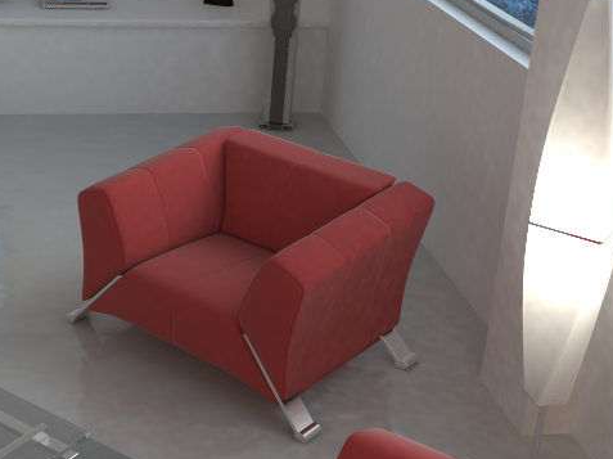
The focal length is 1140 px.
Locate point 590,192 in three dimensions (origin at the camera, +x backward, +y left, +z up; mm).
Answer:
(-3515, -846, 116)

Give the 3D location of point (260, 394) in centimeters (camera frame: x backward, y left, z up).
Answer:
(-455, 19, -64)

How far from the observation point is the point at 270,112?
732cm

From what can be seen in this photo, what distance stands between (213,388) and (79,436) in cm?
94

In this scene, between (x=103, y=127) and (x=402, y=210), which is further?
(x=103, y=127)

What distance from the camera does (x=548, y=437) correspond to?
14.7 ft

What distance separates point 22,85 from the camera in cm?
716

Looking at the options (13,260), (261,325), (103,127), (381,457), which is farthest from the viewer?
(103,127)

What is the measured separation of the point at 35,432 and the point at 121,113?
400 cm

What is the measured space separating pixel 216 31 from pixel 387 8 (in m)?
1.43

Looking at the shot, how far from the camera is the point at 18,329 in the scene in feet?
15.8

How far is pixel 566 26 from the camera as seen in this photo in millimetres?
3983

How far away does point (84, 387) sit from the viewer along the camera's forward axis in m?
4.46

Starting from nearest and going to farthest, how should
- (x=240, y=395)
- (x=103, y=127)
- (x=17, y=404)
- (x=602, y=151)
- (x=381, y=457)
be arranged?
(x=381, y=457), (x=602, y=151), (x=17, y=404), (x=240, y=395), (x=103, y=127)

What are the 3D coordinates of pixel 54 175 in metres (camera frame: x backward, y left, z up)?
(-6.36, 1.43, 0.30)

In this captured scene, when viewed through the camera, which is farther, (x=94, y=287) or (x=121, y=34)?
(x=121, y=34)

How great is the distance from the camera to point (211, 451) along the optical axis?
13.7ft

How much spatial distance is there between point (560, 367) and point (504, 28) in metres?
1.90

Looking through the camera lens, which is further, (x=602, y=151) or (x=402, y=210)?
(x=402, y=210)

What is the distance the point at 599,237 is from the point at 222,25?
4199 mm

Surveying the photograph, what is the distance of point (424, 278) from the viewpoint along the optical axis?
560 cm

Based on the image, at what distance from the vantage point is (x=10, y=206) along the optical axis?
234 inches

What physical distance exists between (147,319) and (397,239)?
104 cm
